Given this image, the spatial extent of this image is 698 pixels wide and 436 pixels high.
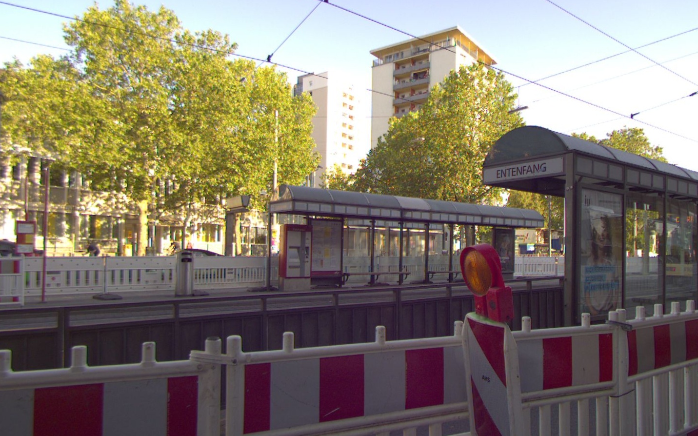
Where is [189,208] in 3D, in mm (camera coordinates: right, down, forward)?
(-15487, -792, 47834)

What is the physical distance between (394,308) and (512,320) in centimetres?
192

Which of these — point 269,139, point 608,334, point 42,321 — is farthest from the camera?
point 269,139

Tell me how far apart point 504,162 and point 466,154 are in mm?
36133

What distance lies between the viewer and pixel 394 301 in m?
4.78

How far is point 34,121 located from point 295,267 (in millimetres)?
20634

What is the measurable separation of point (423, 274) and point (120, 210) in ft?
106

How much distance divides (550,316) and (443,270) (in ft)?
43.5

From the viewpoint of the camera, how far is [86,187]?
130ft

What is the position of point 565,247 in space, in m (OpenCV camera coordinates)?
(2.97, 0.39, 6.43)

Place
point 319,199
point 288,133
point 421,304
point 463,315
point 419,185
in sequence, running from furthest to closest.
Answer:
point 419,185
point 288,133
point 319,199
point 421,304
point 463,315

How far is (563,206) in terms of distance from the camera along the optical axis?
6.47m

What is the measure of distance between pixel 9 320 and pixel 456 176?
3905 cm

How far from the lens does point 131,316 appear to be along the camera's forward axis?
9852mm

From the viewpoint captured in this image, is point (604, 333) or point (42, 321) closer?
point (604, 333)

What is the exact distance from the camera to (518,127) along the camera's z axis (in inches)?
282

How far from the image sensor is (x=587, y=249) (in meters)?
6.61

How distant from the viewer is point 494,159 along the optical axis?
24.9 feet

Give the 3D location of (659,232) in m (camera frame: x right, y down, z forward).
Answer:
(5.29, 0.24, 7.89)

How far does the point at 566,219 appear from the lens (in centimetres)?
644

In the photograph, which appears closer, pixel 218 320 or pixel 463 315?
pixel 463 315

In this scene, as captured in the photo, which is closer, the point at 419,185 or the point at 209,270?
the point at 209,270

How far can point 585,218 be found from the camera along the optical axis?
6.59 meters
